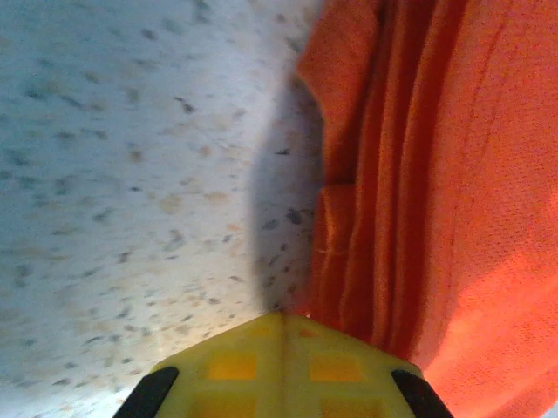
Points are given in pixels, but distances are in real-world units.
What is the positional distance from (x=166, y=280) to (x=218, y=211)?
1.9cm

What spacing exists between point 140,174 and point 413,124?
0.185 ft

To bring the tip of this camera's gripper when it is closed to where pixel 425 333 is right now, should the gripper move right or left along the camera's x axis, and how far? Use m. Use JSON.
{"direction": "right", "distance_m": 0.037}

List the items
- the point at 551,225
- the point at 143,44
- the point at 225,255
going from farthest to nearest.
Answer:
the point at 551,225 > the point at 225,255 > the point at 143,44

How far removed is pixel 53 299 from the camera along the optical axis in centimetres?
6.5

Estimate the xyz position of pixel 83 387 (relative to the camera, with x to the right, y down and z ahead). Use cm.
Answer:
(-4.5, 4.1, 7.7)

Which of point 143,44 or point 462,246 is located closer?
point 143,44

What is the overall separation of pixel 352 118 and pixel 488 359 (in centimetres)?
11.4

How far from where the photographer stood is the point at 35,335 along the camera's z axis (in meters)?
0.067

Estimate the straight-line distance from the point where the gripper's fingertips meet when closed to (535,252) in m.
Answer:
0.080

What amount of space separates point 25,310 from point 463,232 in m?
0.102

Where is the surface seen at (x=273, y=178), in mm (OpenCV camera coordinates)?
(-1, -6, 72)

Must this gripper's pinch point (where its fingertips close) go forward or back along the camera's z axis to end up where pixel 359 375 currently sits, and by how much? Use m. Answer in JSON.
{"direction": "back", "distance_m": 0.031}

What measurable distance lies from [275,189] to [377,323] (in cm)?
4.5

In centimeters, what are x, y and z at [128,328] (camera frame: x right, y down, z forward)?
(-3.3, 2.7, 7.4)

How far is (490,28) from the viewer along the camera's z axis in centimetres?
6.9

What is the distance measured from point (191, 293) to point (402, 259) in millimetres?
51

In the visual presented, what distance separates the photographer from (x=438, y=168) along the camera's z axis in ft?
0.253

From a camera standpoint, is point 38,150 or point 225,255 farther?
point 225,255

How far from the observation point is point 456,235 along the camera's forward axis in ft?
0.289

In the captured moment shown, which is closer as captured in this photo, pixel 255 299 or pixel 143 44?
pixel 143 44

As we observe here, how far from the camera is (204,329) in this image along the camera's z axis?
0.272ft

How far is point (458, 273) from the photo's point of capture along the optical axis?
9.5 centimetres

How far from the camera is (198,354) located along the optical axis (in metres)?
0.068

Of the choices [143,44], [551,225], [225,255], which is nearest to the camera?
[143,44]

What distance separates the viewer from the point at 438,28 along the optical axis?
6.6 cm

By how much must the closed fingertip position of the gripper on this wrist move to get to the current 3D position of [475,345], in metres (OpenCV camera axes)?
(0.069, 0.015, 0.028)
